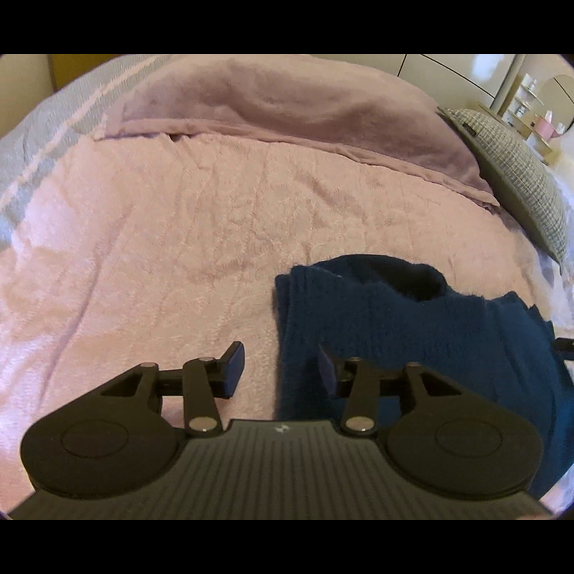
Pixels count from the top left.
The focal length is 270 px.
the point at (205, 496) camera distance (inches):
1.5
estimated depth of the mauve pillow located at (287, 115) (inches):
13.7
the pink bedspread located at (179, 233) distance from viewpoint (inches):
10.2
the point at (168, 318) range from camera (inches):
8.2
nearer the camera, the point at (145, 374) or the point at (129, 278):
point at (145, 374)
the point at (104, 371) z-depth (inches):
6.6
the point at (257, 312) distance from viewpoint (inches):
8.9
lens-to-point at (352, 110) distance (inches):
13.8
